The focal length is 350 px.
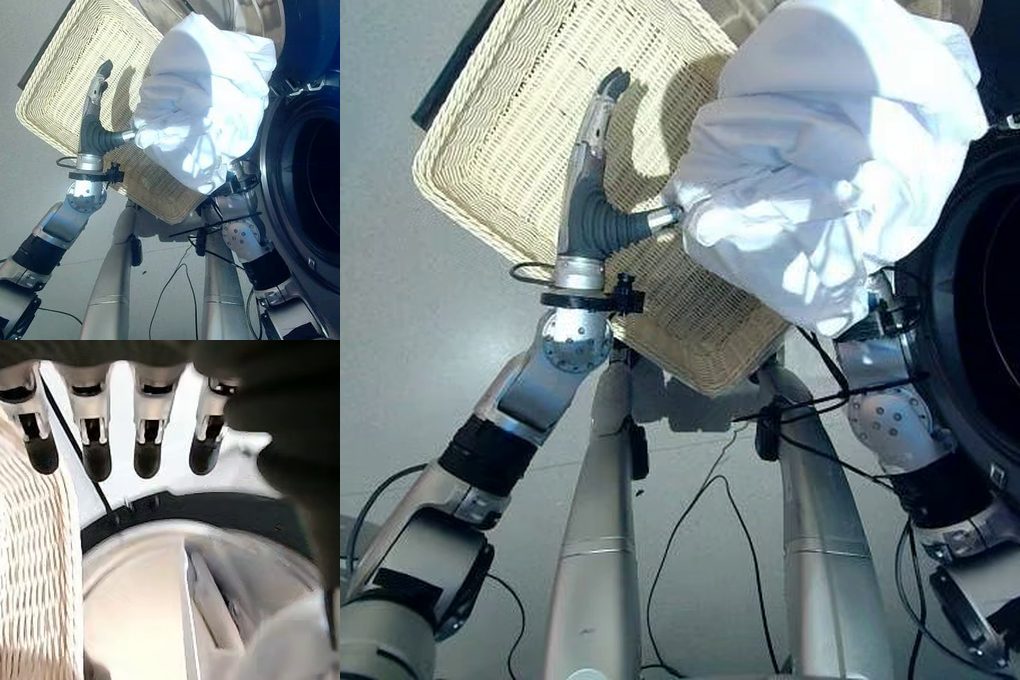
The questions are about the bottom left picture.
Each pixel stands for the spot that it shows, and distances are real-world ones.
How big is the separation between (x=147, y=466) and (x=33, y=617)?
167 mm

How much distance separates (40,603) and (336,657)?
0.216 m

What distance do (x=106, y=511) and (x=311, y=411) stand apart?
1.204 ft

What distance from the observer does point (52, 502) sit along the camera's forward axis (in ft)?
1.023

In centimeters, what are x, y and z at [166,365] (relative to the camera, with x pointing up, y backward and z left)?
(3.2, -8.7, 0.2)

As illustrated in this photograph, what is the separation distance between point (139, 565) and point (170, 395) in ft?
0.941

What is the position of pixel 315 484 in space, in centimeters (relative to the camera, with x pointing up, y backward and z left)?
(0.4, -7.0, -2.5)

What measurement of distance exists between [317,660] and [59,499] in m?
0.249

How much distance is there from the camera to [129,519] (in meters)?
0.409

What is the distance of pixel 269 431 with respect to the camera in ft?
0.224

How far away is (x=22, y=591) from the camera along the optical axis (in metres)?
0.264

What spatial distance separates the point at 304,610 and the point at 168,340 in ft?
0.367

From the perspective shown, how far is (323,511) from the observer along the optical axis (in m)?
0.073

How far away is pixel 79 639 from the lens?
9.79 inches

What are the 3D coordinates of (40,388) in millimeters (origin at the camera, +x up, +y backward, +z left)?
(36, -106, 39)

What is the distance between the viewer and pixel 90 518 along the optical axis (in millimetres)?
408

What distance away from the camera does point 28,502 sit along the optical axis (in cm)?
30.6

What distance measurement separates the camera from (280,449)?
7.0cm
